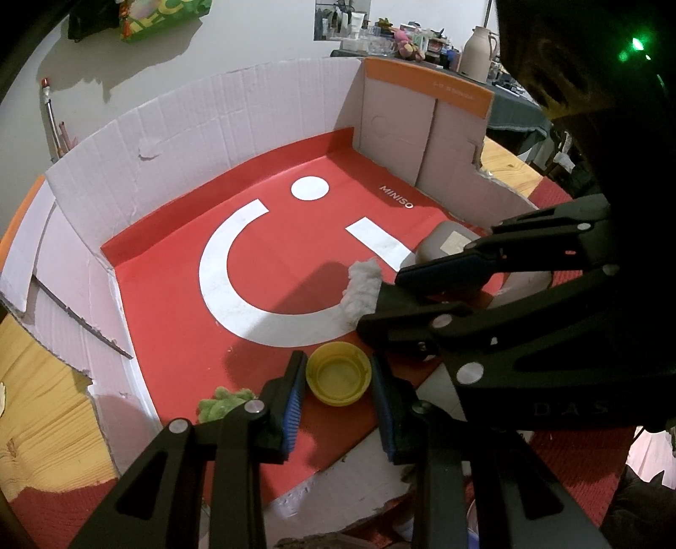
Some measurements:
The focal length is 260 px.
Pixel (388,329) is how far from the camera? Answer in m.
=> 0.106
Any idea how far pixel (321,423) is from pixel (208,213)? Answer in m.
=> 0.177
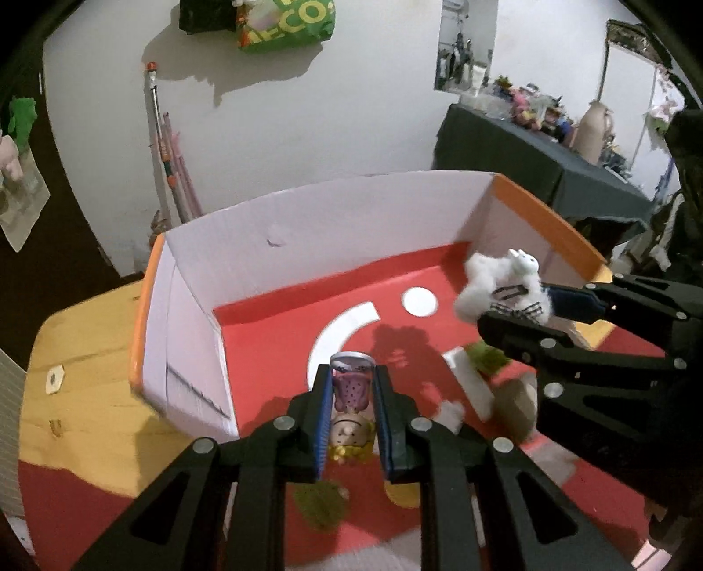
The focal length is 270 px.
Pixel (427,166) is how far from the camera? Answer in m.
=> 1.181
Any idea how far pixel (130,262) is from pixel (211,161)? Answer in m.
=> 0.769
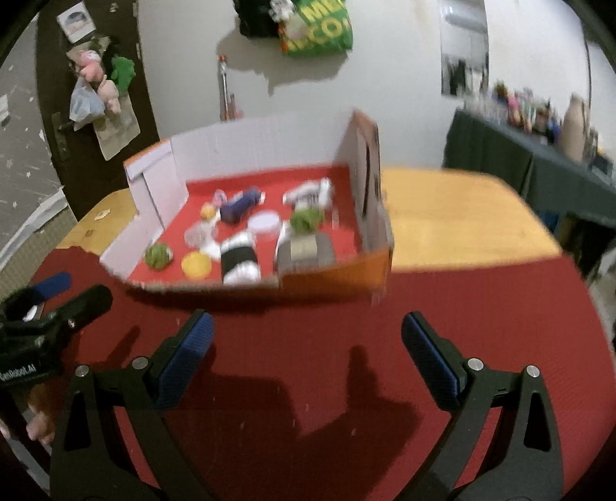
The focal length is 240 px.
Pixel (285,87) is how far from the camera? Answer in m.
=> 1.029
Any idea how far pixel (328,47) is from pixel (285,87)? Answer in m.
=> 0.337
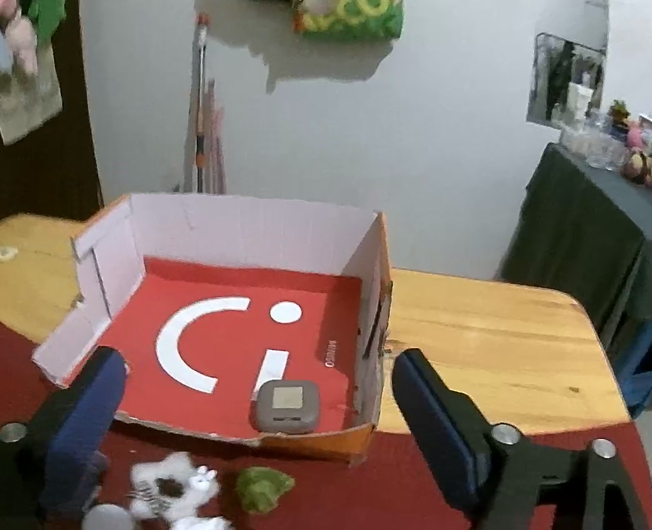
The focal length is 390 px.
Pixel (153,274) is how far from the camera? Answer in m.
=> 0.429
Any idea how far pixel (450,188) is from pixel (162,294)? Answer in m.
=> 1.131
